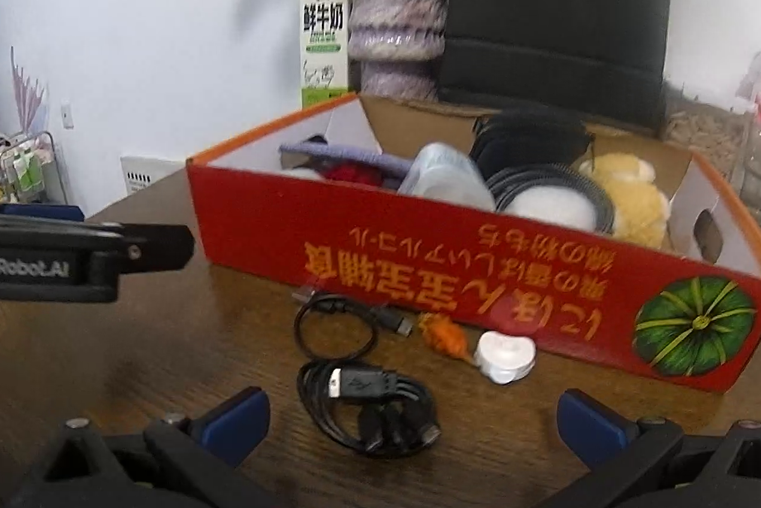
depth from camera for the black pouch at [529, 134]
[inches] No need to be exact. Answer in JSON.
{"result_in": 10}
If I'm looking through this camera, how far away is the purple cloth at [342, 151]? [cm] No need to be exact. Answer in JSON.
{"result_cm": 29}
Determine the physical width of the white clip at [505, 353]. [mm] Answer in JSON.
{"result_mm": 29}
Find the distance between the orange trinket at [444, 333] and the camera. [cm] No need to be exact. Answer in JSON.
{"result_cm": 21}
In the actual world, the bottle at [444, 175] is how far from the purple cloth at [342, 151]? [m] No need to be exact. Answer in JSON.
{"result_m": 0.10}
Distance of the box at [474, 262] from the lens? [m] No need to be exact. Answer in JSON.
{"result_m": 0.20}
